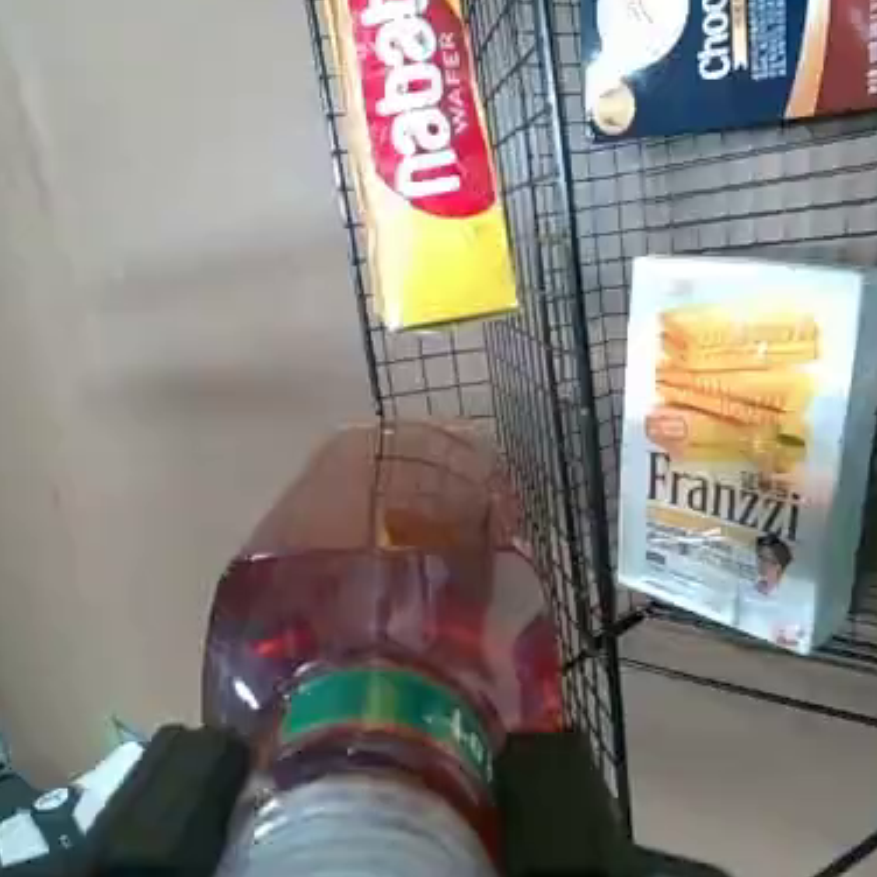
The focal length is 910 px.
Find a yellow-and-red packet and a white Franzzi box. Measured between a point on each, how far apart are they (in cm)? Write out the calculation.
Yellow-and-red packet: pixel (414, 122), depth ≈ 22.4 cm
White Franzzi box: pixel (756, 355), depth ≈ 35.3 cm
Offset across the image ≈ 13.8 cm
Depth offset = 35.3 - 22.4 = 12.9 cm
Total distance = √(offset across the image² + depth offset²) = √(13.8² + 12.9²) = 18.9 cm
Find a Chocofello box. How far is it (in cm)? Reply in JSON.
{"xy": [726, 17], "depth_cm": 31.3}
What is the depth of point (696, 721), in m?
0.488
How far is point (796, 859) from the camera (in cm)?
46.6
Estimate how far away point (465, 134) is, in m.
0.228
